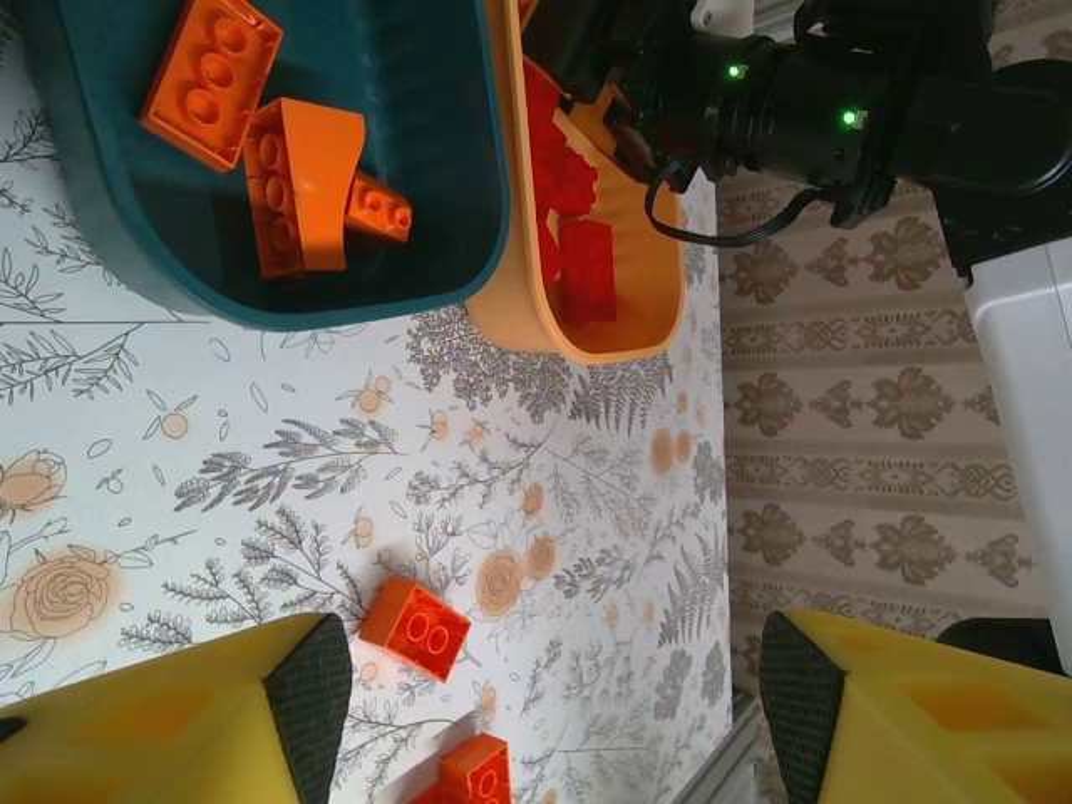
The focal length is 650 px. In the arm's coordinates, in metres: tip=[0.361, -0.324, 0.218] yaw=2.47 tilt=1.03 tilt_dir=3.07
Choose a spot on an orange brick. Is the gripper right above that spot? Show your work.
Orange brick: pixel (206, 91)
Spot straight below the gripper: (61, 534)
Offset right in the image ≈ 0.033 m
Offset up in the image ≈ 0.156 m
Image right, in the arm's axes = (cos(yaw), sin(yaw)) = (cos(2.47), sin(2.47)) = (-0.783, 0.622)
Image up, in the arm's axes = (-sin(yaw), cos(yaw)) = (-0.622, -0.783)
Move = offset right · image right + offset up · image up = 0.033 · (-0.783, 0.622) + 0.156 · (-0.622, -0.783) = (-0.123, -0.102) m
Target = tip + move = (0.361, -0.324) + (-0.123, -0.102) = (0.238, -0.426) m
Length of the move = √((-0.123)² + (-0.102)²) = 0.160 m
Lined up (within 0.02 m)? 0.160 ≥ 0.02, so no
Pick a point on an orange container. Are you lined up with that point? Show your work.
Orange container: pixel (515, 314)
Spot straight below the gripper: (61, 534)
Offset right in the image ≈ 0.176 m
Offset up in the image ≈ 0.092 m
Image right, in the arm's axes = (cos(yaw), sin(yaw)) = (cos(2.47), sin(2.47)) = (-0.783, 0.622)
Image up, in the arm's axes = (-sin(yaw), cos(yaw)) = (-0.622, -0.783)
Move = offset right · image right + offset up · image up = 0.176 · (-0.783, 0.622) + 0.092 · (-0.622, -0.783) = (-0.195, 0.037) m
Target = tip + move = (0.361, -0.324) + (-0.195, 0.037) = (0.166, -0.287) m
Length of the move = √((-0.195)² + 0.037²) = 0.198 m
Lined up (within 0.02 m)? 0.198 ≥ 0.02, so no
